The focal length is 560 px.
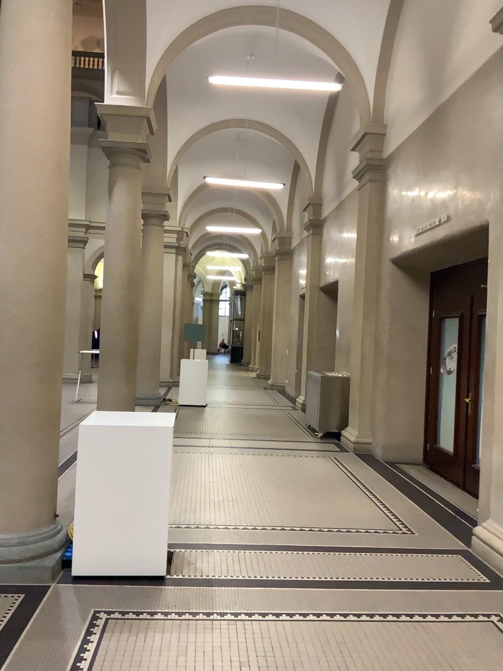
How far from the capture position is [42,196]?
3.69 metres

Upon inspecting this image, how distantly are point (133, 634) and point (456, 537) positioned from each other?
287cm

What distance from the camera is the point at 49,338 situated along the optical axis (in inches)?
148

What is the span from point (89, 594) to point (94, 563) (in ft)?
0.80

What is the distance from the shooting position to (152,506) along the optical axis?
11.9ft

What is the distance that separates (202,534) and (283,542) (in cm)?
64

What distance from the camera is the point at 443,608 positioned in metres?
3.39

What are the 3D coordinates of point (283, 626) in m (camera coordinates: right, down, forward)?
(0.18, 1.67, 3.12)

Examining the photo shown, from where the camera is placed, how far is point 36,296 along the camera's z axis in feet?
12.1

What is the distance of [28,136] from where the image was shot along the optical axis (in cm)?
365

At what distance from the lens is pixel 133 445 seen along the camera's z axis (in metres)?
3.65

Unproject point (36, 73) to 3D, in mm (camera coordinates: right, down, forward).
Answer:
(-1397, -1664, 3652)

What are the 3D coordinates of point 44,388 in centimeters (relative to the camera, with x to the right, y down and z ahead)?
(-138, 40, 375)

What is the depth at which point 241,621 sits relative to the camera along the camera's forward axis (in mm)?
3160

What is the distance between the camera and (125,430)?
368 cm

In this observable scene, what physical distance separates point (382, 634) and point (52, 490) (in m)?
2.29
